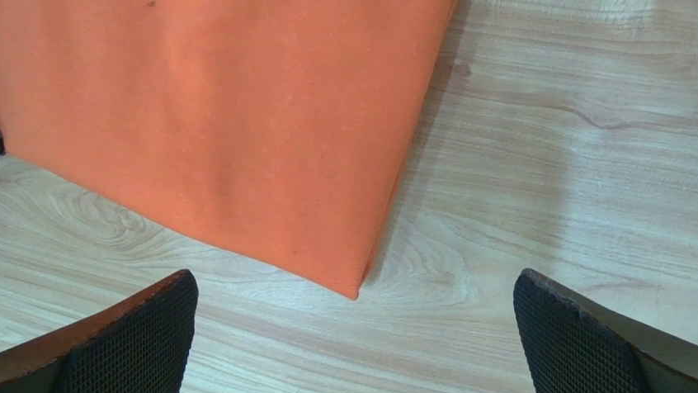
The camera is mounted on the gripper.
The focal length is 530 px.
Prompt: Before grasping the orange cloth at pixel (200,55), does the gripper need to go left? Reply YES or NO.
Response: YES

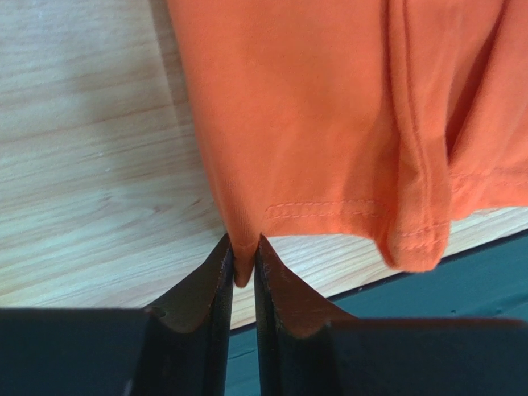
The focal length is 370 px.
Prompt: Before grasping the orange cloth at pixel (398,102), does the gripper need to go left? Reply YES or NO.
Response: NO

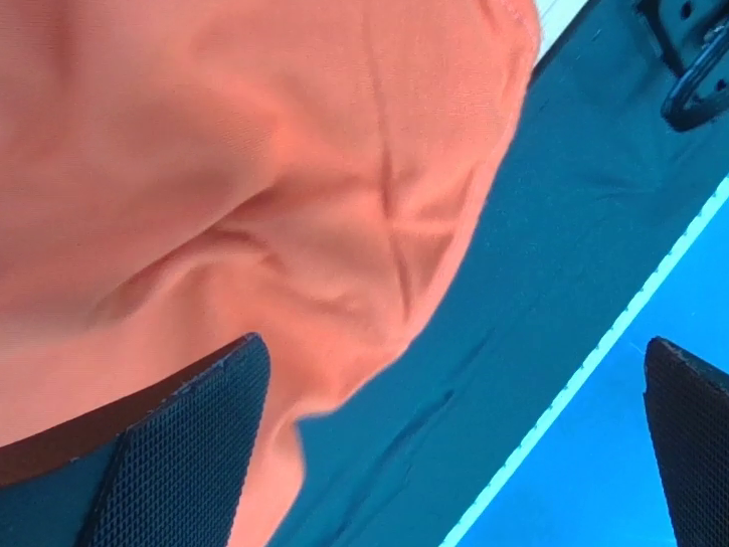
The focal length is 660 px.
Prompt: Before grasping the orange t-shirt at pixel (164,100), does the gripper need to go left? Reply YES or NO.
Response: YES

